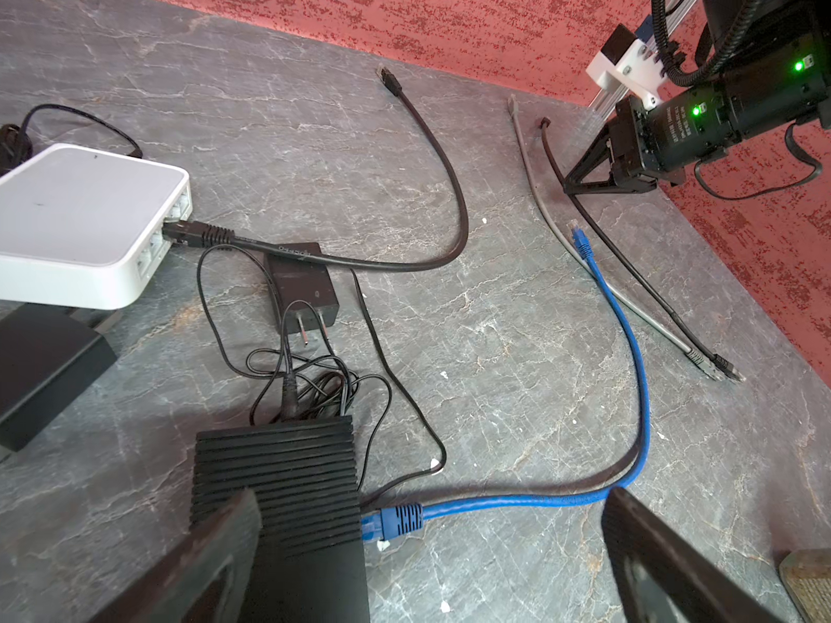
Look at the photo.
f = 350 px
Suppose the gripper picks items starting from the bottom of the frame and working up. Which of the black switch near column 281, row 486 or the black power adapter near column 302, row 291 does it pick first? the black switch
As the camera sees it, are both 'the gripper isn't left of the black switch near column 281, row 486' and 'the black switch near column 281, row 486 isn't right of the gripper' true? yes
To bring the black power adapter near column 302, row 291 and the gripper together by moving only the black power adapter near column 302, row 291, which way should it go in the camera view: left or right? right
